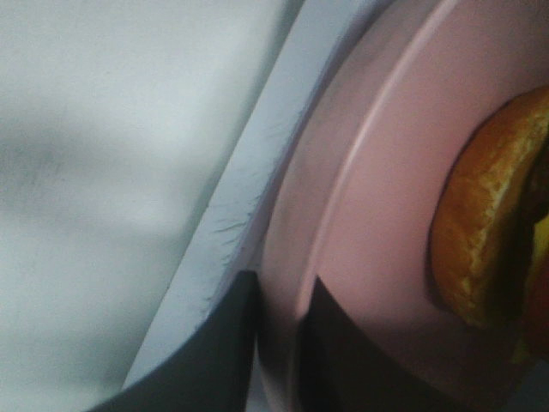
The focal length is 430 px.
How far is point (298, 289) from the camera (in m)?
0.094
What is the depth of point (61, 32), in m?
0.134
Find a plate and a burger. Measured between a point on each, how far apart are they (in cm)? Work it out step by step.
Plate: at (377, 223), depth ≈ 14.8 cm
Burger: at (480, 223), depth ≈ 15.2 cm
Offset across the image ≈ 3.7 cm
Depth offset = 15.2 - 14.8 = 0.4 cm
Distance = √(offset across the image² + depth offset²) = √(3.7² + 0.4²) = 3.7 cm
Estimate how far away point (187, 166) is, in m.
0.171
